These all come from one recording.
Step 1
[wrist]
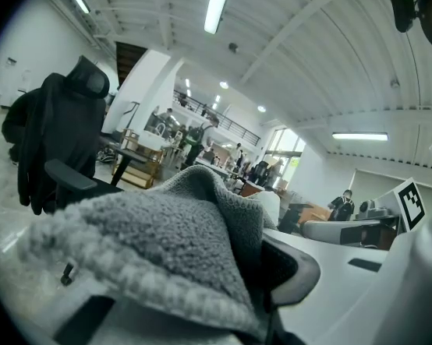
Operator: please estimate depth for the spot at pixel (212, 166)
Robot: 243 cm
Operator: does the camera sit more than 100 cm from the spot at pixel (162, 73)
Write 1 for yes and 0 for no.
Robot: 1
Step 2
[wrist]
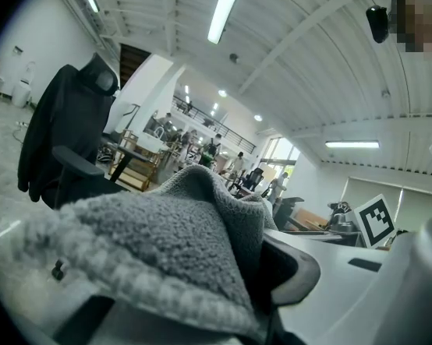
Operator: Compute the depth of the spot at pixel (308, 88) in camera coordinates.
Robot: 142 cm
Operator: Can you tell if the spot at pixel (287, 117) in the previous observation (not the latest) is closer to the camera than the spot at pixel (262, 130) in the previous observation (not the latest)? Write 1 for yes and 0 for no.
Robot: 1
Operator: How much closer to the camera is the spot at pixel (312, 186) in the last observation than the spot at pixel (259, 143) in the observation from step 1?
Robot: 160 cm
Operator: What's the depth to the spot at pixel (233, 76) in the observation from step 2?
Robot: 218 cm
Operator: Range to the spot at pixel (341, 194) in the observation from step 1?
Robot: 241 cm
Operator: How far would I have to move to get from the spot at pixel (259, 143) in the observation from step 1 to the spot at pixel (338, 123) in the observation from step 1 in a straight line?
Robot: 353 cm
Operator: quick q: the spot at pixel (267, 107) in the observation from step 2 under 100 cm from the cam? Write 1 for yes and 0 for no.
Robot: 0
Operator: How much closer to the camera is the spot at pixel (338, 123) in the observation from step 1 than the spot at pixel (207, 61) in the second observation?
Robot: 48 cm
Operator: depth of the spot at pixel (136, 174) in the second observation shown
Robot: 194 cm
